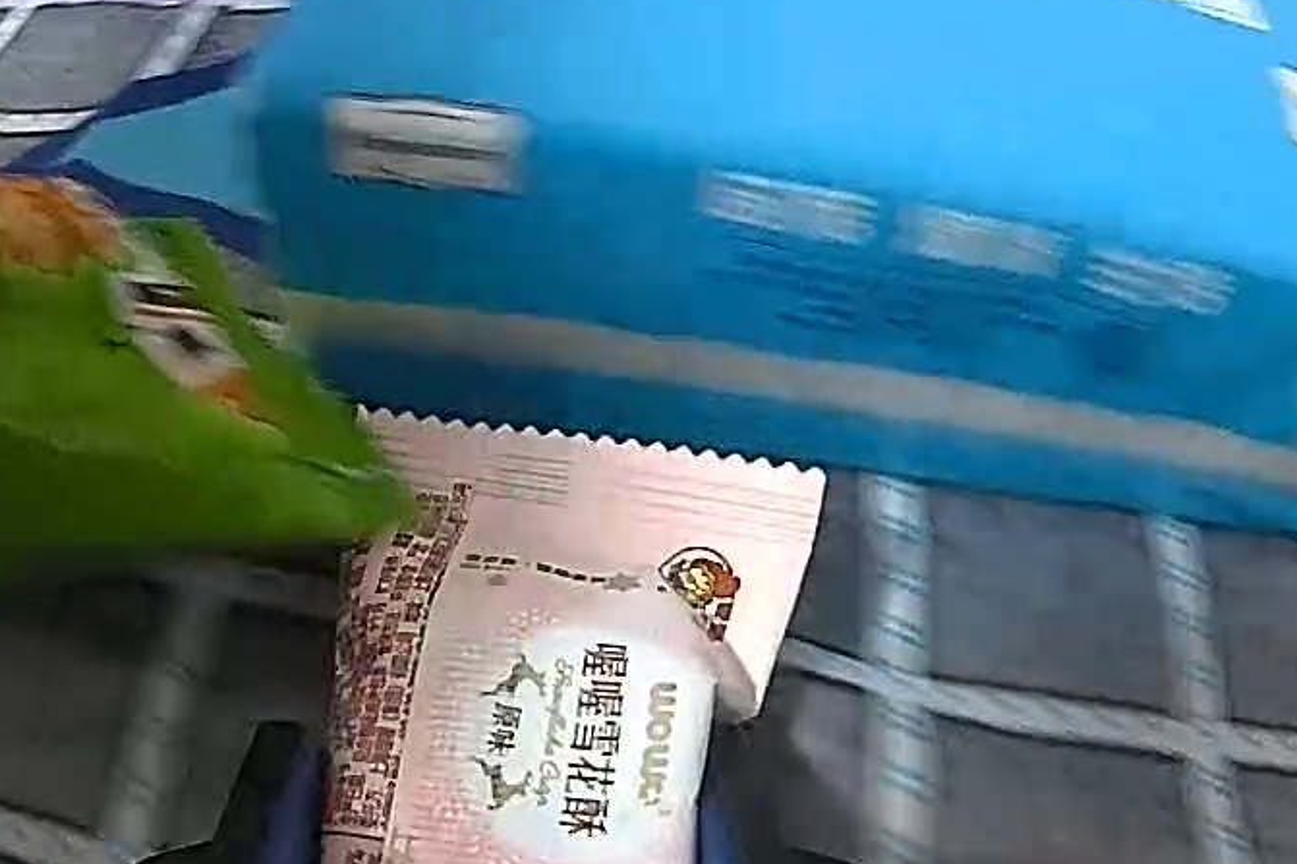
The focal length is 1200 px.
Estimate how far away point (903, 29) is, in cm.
11.6
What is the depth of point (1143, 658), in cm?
13.5
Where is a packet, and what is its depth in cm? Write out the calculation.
Pixel: (546, 644)
Edge pixels: (332, 759), (697, 811)
Size in the image = √((697 - 332)² + (811 - 759)²) = 369 px
Physical size ≈ 3.5 cm
Depth = focal length × physical size / size in the image = 1200 × 3.5 / 369 = 11.4 cm
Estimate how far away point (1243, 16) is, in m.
0.120
